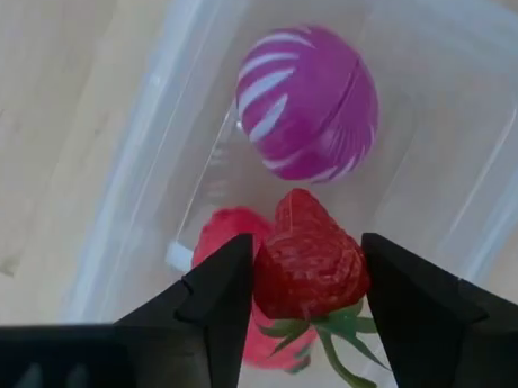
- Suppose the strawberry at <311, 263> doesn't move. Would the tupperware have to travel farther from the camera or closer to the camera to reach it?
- closer
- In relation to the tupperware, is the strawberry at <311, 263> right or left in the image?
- left
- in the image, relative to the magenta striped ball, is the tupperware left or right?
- right
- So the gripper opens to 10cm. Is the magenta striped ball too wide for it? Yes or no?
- no
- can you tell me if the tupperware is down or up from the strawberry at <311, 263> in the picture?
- up
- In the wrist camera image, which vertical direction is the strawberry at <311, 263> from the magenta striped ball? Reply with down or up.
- down
